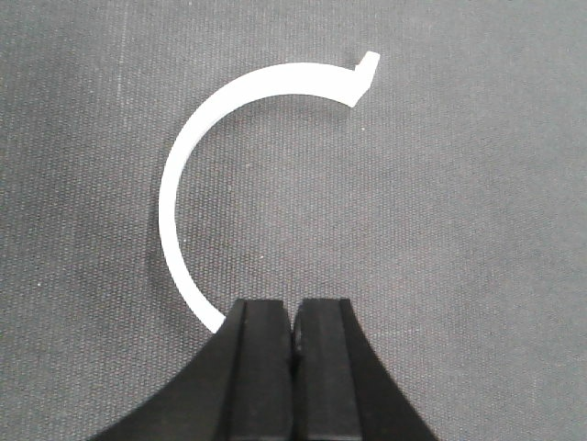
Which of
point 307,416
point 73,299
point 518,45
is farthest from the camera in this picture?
point 518,45

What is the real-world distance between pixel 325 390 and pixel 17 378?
0.202 metres

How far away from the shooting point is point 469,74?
308 mm

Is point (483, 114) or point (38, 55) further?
point (483, 114)

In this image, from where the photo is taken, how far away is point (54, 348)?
224 millimetres

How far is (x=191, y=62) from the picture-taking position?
261 mm

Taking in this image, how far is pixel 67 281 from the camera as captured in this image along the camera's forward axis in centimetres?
23.0

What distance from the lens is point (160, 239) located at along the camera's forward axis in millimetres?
243

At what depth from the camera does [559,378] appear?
0.292 m

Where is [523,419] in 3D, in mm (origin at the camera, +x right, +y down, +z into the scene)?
(148, 135, 281)

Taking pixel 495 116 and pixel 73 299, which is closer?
pixel 73 299

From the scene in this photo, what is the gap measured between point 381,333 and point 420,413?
51 mm

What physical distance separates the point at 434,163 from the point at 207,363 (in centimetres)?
24.3

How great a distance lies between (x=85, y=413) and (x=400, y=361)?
0.561 ft

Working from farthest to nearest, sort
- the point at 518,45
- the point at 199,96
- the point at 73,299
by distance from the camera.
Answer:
1. the point at 518,45
2. the point at 199,96
3. the point at 73,299

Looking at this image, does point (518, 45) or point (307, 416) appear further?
point (518, 45)

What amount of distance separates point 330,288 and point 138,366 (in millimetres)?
111

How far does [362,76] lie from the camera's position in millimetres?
265

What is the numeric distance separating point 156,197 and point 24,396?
0.373ft

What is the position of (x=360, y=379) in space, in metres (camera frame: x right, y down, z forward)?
(0.014, 0.032, 0.080)

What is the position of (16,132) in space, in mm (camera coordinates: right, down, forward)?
(-137, -35, 234)

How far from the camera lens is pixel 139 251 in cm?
24.0

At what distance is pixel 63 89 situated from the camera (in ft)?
0.796
